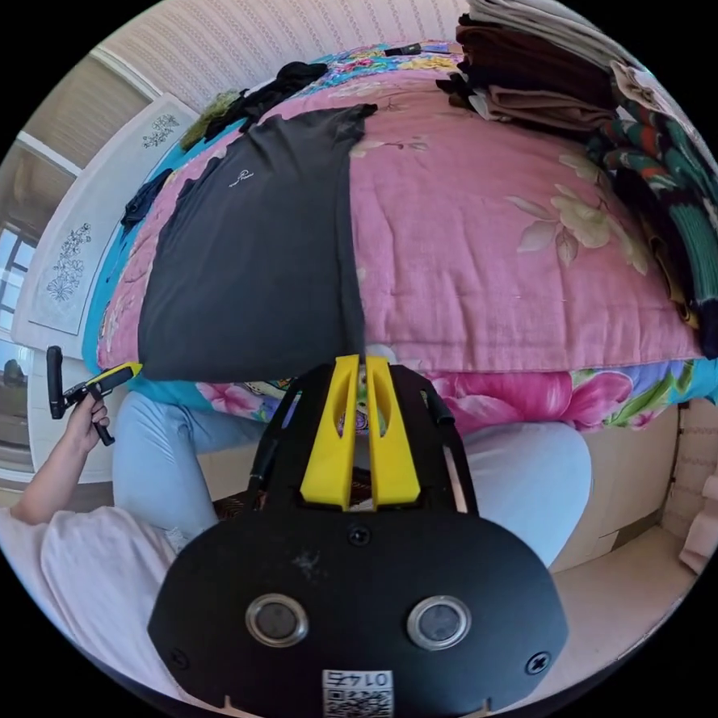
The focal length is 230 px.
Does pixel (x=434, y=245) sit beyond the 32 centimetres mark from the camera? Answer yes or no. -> no
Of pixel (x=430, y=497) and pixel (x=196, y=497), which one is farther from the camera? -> pixel (x=196, y=497)
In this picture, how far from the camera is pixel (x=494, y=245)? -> approx. 17.4 centimetres
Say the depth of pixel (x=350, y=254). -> approx. 20.9 centimetres
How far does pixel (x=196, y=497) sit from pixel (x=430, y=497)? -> approx. 43.9 centimetres
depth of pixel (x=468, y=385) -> approx. 18.9 centimetres
